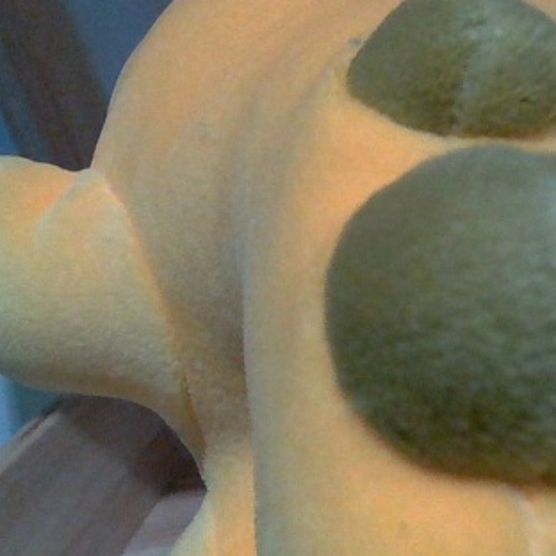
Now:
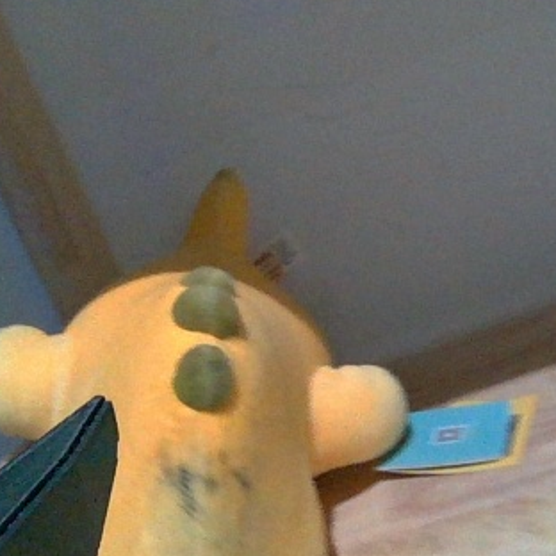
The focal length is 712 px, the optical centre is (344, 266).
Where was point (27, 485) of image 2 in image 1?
on the gripper
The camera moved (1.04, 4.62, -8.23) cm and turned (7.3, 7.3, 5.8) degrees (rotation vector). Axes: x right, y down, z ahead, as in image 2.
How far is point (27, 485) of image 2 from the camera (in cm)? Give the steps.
Match in image 1: it moves with the camera, so can't triangulate
Depth by eye ~ 8.1 cm
